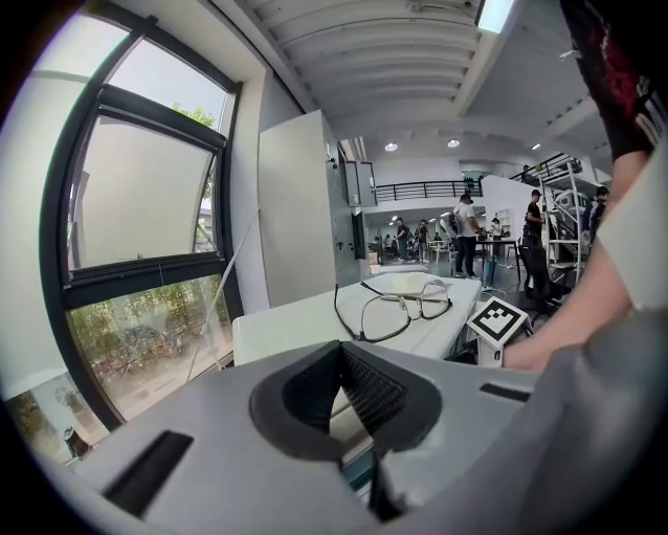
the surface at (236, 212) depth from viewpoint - 858 millimetres
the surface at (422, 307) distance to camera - 187 millimetres
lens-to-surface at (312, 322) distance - 196 millimetres
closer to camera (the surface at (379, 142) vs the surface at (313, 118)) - The surface at (313, 118)
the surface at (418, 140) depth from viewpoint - 4662 millimetres
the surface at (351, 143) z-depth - 4790 millimetres
